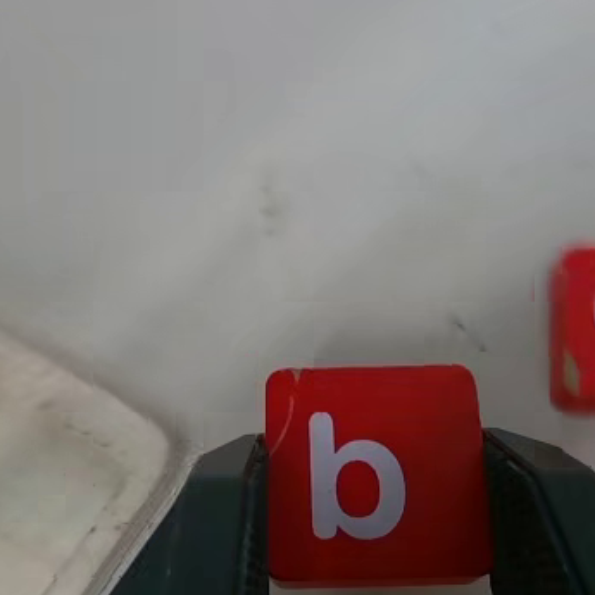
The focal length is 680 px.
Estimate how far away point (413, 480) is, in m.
0.09
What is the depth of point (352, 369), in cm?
9.7
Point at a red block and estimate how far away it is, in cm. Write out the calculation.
Position in the image: (376, 471)
Edges: (374, 367), (380, 582)
Size in pixels = √((380 - 374)² + (582 - 367)²) = 215 px
Actual size ≈ 2.9 cm
Distance = focal length × actual size / size in pixels = 680 × 2.9 / 215 = 9.2 cm
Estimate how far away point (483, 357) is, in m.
0.12
